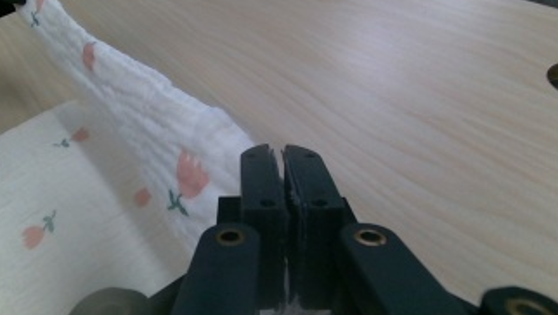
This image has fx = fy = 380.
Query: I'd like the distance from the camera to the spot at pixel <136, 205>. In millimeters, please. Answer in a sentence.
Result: In this image, the depth of the spot at pixel <136, 205> is roughly 240 millimeters.
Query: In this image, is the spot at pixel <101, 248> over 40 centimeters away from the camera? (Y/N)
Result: N
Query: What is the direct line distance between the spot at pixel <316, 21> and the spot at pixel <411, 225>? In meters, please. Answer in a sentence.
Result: From the spot at pixel <316, 21> to the spot at pixel <411, 225> it is 0.238 meters.
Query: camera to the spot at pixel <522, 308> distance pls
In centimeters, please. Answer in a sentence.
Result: In camera coordinates, the spot at pixel <522, 308> has a depth of 5.7 centimeters.
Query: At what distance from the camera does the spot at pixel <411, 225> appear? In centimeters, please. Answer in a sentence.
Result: The z-distance from the camera to the spot at pixel <411, 225> is 22.0 centimeters.
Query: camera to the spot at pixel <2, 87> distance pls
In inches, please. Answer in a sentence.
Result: The spot at pixel <2, 87> sits 13.9 inches from the camera.
